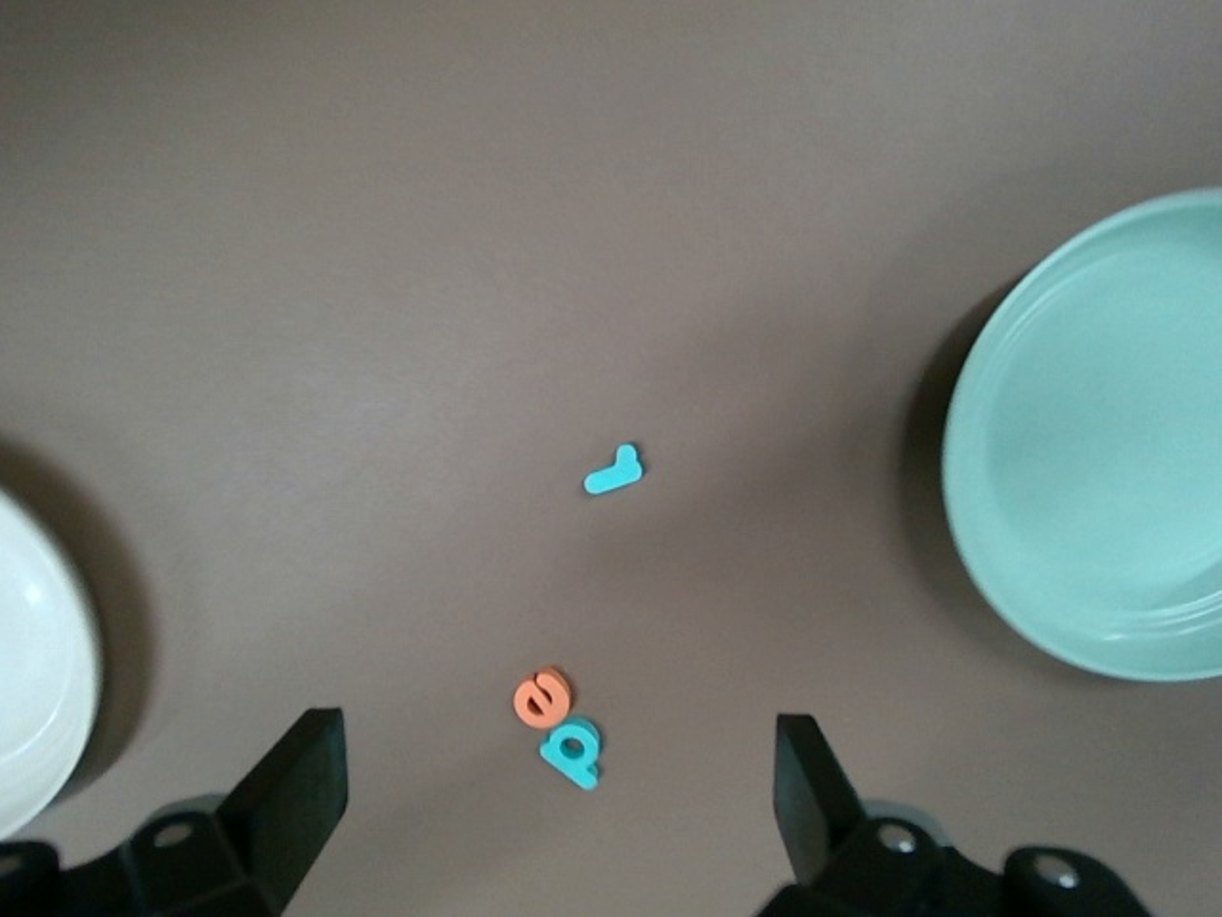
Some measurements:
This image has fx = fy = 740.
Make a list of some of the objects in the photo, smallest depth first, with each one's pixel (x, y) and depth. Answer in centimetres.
1. turquoise bowl: [1083, 446], 31.6 cm
2. white bowl: [50, 646], 33.7 cm
3. orange plastic letter: [543, 700], 34.1 cm
4. blue plastic letter: [573, 747], 34.9 cm

